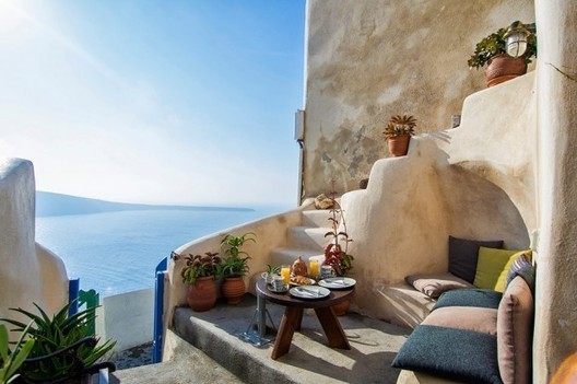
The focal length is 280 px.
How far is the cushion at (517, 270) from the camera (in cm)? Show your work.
Opposite edges: (530, 258), (530, 287)
Real size: about 19.8 cm
Apparent size = 287 - 258 = 29 px
Depth = focal length * real size / apparent size = 280 * 19.8 / 29 = 191.2 cm
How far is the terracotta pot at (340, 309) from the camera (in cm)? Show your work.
Opposite edges: (333, 311), (350, 302)
Real size: about 21.0 cm
Apparent size = sqrt((350 - 333)^2 + (311 - 302)^2) = 19 px
Depth = focal length * real size / apparent size = 280 * 21.0 / 19 = 309.5 cm
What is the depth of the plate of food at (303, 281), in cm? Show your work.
Opposite edges: (290, 280), (315, 280)
Real size: about 21.8 cm
Apparent size = 315 - 290 = 25 px
Depth = focal length * real size / apparent size = 280 * 21.8 / 25 = 244.2 cm
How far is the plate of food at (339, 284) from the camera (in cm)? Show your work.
Opposite edges: (317, 282), (355, 283)
Real size: about 32.7 cm
Apparent size = sqrt((355 - 317)^2 + (283 - 282)^2) = 38 px
Depth = focal length * real size / apparent size = 280 * 32.7 / 38 = 240.9 cm
